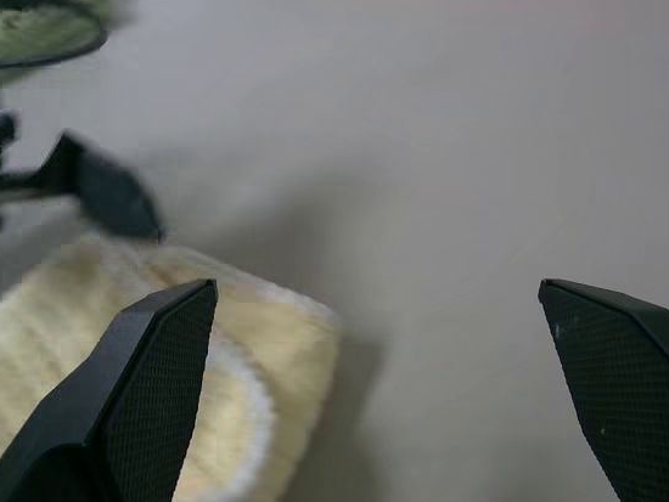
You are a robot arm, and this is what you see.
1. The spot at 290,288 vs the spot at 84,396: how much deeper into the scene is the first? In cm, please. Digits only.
18.0
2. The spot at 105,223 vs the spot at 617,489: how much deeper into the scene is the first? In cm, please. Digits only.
12.8
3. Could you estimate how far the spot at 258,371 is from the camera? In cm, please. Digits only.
18.4
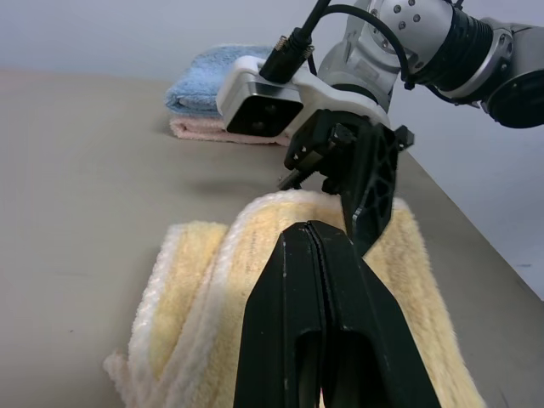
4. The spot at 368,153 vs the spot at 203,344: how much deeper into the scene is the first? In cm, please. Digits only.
4.1
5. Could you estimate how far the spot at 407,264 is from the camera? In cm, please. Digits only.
19.2
